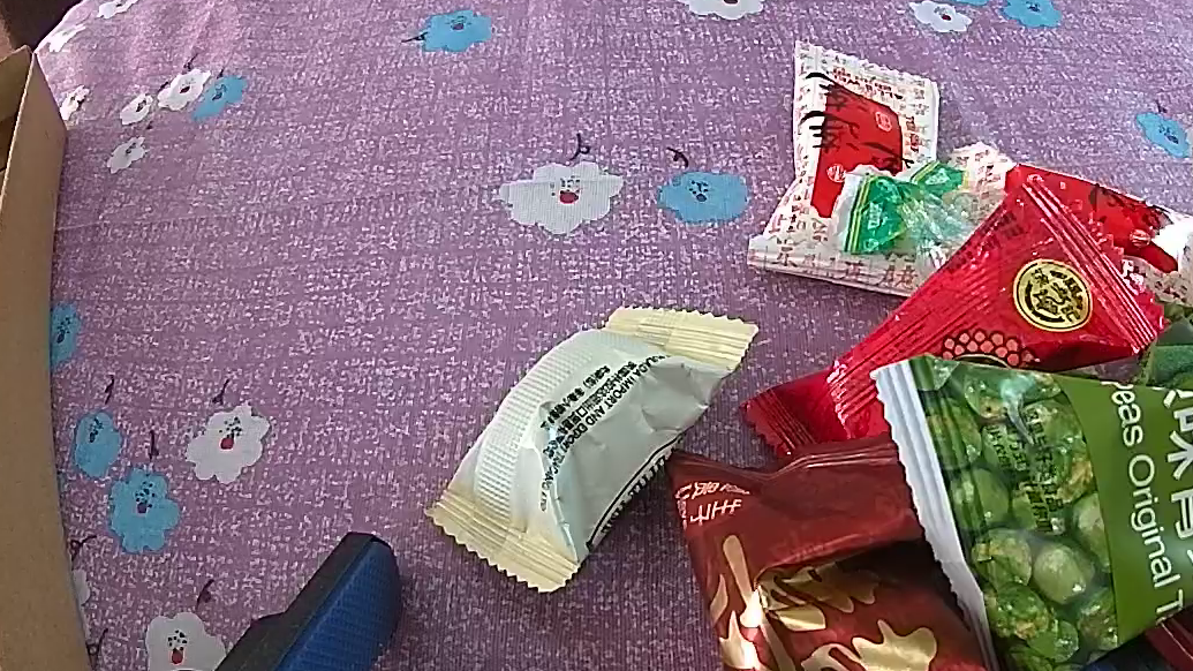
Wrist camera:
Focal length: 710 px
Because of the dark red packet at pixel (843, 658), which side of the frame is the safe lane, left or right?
left
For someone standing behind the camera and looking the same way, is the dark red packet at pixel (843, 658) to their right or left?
right
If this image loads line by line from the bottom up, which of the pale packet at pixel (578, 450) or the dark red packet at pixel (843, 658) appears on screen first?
the dark red packet
